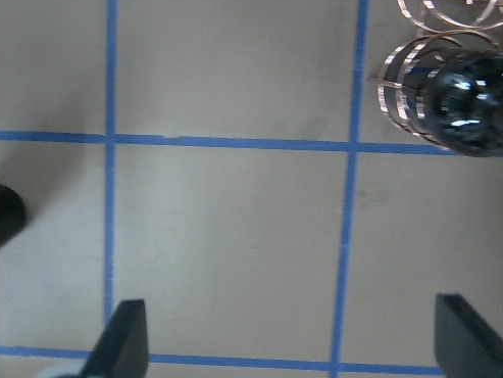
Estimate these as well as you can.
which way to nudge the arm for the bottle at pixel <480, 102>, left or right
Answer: Right.
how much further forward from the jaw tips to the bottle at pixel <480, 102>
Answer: 13.3 centimetres.
